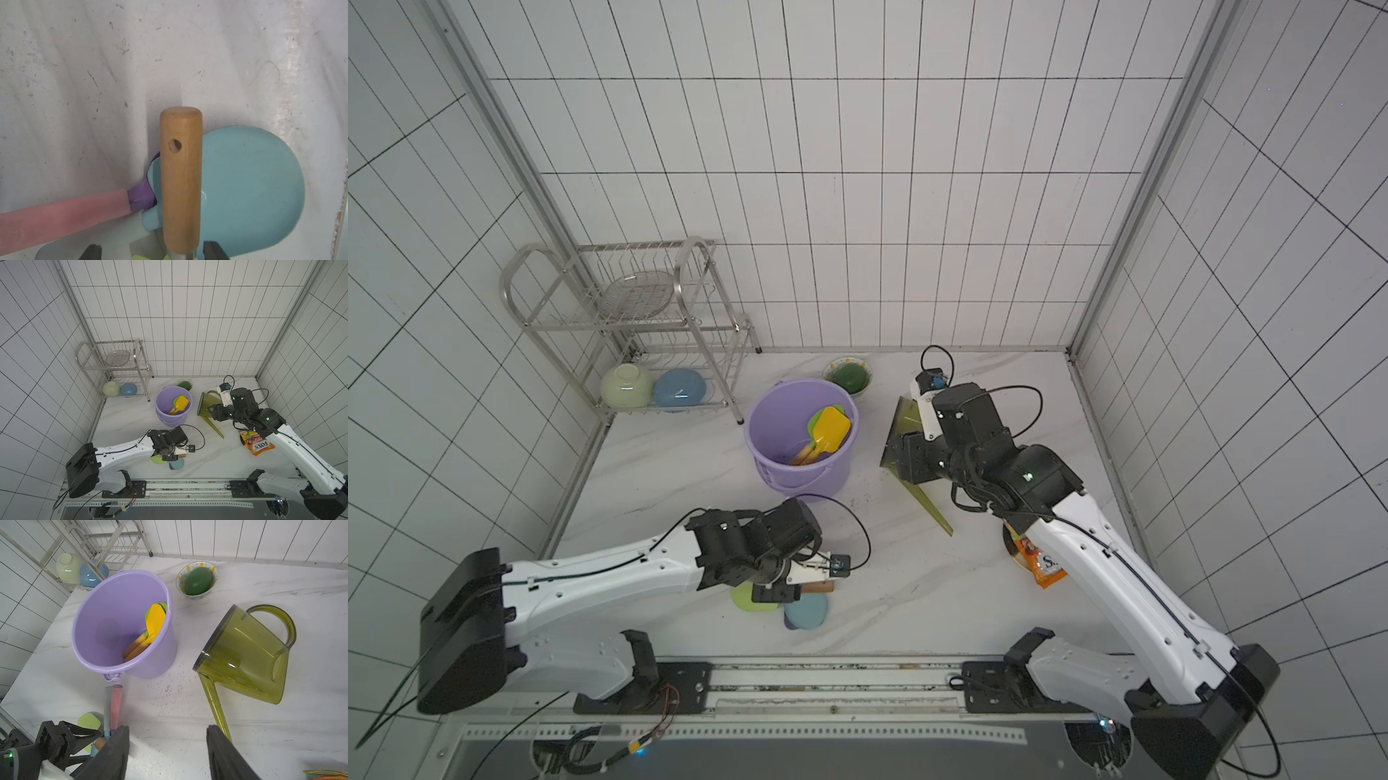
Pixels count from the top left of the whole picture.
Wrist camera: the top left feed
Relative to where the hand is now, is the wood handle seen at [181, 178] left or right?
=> right
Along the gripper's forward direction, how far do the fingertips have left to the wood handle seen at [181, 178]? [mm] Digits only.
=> 24
